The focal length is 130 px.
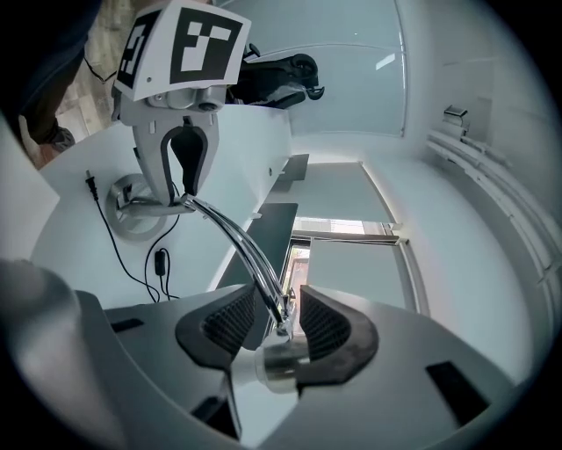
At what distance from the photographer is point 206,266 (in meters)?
0.458

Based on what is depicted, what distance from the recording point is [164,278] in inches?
11.58

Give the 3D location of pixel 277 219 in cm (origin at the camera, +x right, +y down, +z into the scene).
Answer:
(-1.3, -1.3, 72.4)

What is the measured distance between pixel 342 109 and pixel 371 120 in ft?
1.363

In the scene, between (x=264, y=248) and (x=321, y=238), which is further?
(x=321, y=238)

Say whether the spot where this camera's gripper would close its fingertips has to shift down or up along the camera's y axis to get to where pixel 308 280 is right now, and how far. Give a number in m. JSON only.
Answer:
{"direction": "down", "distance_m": 0.284}

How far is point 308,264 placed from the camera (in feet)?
2.569

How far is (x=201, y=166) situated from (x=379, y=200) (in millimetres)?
1331

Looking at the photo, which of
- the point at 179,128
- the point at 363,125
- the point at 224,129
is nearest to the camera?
the point at 179,128

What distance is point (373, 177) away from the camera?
1344 mm

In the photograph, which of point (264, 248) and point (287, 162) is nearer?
point (264, 248)

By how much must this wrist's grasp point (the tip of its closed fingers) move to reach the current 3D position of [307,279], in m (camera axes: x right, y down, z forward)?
(0.164, 0.281, 0.608)

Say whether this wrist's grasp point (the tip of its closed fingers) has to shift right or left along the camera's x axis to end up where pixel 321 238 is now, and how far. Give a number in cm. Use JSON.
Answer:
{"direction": "right", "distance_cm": 29.9}

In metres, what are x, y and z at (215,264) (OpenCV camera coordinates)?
(-0.268, 0.180, 0.503)

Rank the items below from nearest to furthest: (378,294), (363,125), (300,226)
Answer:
(378,294) < (300,226) < (363,125)

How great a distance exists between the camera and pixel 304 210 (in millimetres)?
1065

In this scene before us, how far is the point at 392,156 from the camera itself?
1508 mm

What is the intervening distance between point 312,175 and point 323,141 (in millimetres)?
661

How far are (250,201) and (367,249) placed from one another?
0.811 m

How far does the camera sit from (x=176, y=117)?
3.45 inches

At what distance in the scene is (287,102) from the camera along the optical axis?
1026 millimetres

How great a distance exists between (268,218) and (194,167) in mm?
599

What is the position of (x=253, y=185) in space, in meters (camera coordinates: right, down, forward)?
(-0.165, -0.218, 0.784)

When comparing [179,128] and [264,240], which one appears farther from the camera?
[264,240]

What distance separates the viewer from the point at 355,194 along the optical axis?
1.136 m

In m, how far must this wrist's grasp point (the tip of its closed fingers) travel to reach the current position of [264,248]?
0.492

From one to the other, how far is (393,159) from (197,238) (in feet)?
7.867
